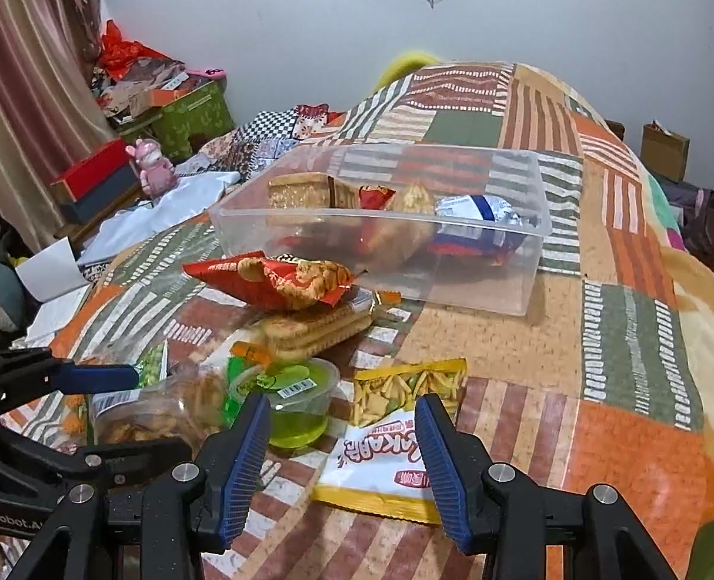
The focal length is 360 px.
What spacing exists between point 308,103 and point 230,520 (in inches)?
74.17

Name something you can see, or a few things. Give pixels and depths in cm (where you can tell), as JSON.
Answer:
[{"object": "clear plastic bin", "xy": [485, 279]}, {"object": "patchwork quilt", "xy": [646, 338], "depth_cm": 20.5}, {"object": "green jelly cup", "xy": [300, 404], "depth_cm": 17.1}, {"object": "yellow-white snack bag", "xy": [397, 426], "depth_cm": 16.7}, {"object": "red chip bag", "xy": [279, 281], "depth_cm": 20.5}, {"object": "pink toy", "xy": [153, 164], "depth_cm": 99.4}]

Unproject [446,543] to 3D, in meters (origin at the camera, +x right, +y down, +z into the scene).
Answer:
(0.042, 0.113, 0.131)

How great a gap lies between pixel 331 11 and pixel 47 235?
5.443 ft

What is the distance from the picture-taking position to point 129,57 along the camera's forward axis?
1.459m

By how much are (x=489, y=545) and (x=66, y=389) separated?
22.3 centimetres

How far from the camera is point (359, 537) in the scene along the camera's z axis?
0.451 feet

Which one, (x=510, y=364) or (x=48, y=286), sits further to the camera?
(x=48, y=286)

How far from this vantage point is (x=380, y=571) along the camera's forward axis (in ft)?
0.402

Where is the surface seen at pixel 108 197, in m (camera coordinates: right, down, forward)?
(-0.838, -0.332, 1.003)

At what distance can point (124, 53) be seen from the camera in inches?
56.22

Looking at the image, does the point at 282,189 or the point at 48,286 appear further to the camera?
the point at 48,286

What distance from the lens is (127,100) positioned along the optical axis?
1382mm

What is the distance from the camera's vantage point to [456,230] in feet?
0.720

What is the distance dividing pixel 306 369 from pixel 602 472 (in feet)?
0.579

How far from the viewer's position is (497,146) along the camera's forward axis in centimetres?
46.0

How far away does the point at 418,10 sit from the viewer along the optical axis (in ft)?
3.870

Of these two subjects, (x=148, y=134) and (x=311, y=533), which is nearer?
(x=311, y=533)
